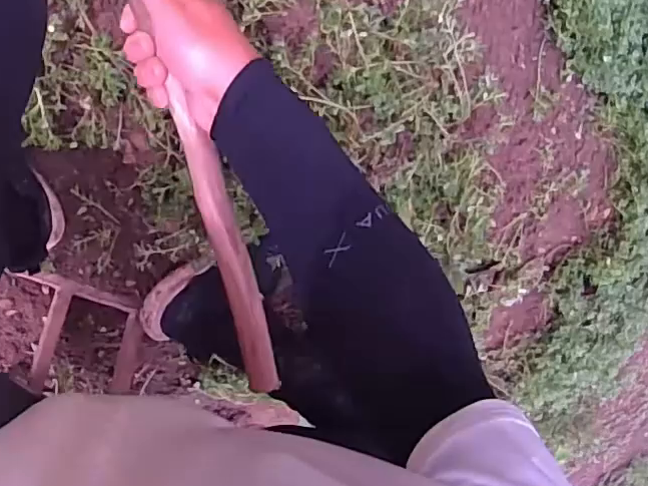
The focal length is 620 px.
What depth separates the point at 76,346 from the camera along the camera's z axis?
822 millimetres

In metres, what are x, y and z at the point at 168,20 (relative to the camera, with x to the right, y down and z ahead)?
(-0.092, -0.138, 0.355)

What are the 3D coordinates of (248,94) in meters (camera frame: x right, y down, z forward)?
(-0.045, -0.090, 0.368)

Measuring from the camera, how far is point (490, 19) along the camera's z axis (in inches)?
32.86

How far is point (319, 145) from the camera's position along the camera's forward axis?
366mm

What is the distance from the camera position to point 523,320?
1284mm

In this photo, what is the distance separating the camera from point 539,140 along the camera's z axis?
100.5cm

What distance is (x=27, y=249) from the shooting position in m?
0.597

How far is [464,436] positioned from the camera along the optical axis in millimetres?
320

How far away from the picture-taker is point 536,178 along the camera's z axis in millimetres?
1032

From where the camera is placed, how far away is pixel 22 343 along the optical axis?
0.788 m
